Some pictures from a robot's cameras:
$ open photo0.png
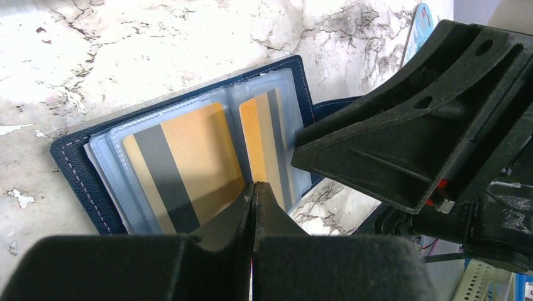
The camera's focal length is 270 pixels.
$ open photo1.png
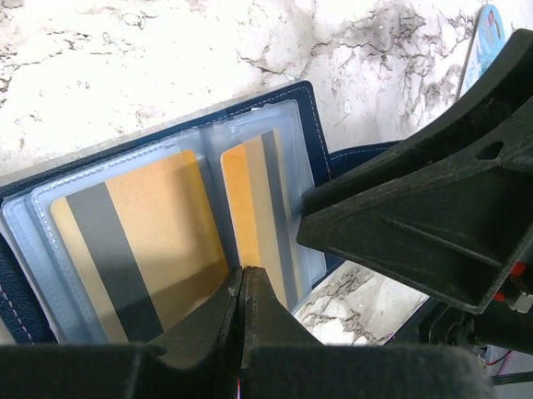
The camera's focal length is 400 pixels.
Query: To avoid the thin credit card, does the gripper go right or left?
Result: right
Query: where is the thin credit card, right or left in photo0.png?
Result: left
